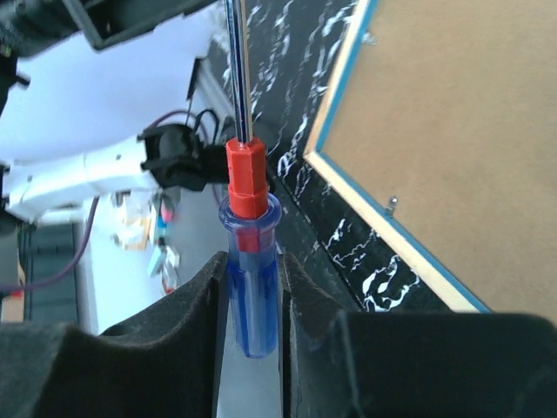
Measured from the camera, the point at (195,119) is 793 mm away.
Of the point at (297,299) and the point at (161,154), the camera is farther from the point at (161,154).
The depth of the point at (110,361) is 40 mm.
